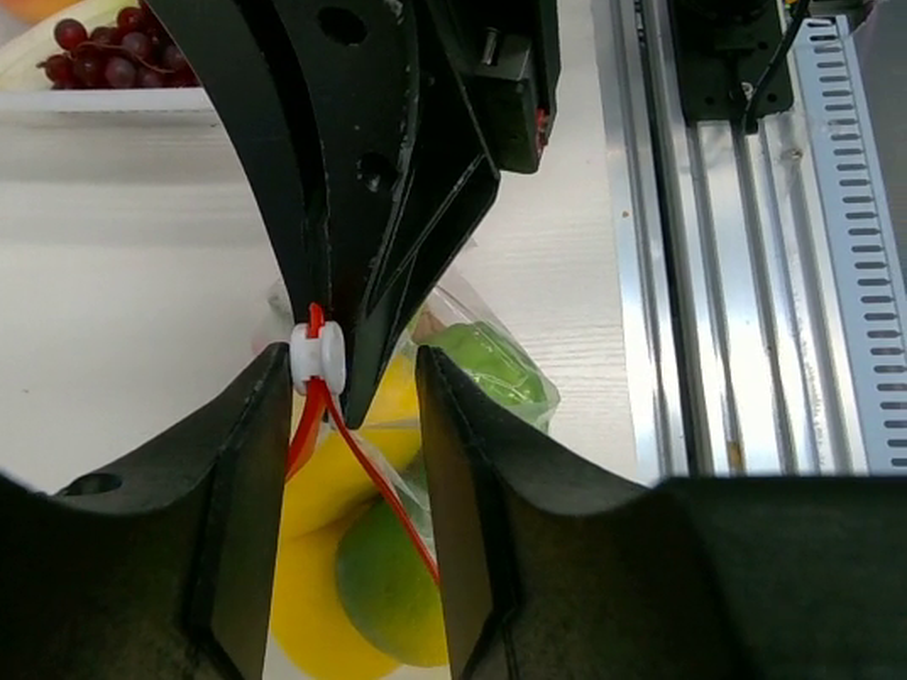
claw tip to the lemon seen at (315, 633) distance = 18.9 cm
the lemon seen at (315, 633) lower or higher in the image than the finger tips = lower
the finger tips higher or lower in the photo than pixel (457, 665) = higher
